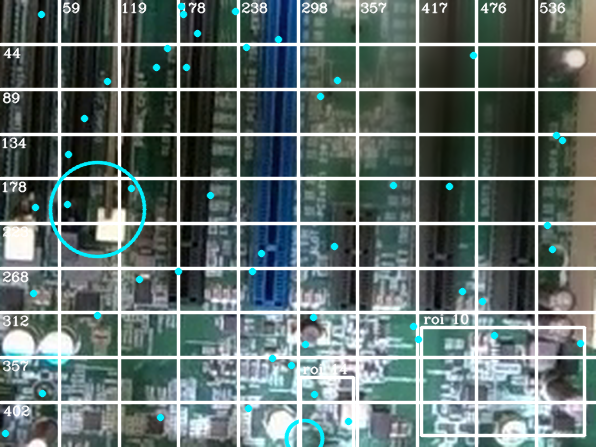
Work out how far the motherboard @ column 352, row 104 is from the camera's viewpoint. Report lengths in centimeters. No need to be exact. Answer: 21 centimeters
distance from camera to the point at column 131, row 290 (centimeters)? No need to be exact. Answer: 21 centimeters
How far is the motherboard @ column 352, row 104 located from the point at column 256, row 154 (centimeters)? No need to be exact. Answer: 3 centimeters
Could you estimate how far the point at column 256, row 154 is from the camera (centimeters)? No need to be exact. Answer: 21 centimeters
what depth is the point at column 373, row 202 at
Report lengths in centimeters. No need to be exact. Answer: 21 centimeters
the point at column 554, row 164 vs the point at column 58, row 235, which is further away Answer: The point at column 554, row 164
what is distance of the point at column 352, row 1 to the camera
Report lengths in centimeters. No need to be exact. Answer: 21 centimeters
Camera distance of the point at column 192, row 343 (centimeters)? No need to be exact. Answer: 21 centimeters
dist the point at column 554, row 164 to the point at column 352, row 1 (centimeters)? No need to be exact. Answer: 7 centimeters
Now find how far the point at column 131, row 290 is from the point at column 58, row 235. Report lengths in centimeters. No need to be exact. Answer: 3 centimeters
